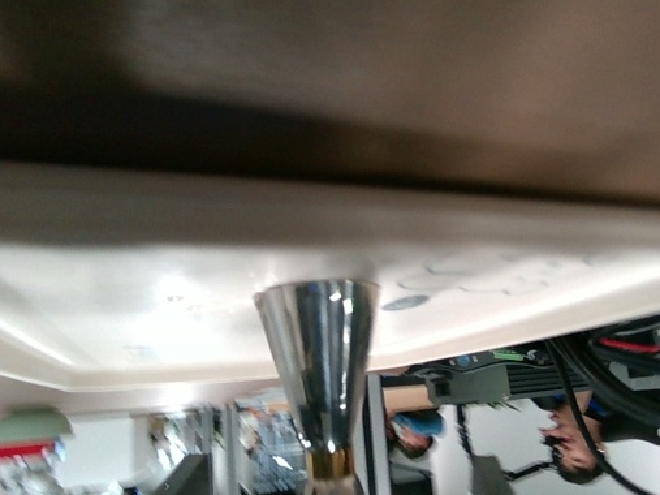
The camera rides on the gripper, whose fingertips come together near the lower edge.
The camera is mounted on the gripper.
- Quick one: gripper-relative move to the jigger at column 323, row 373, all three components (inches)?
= 0.1 to the left, 1.7 up, 0.7 back
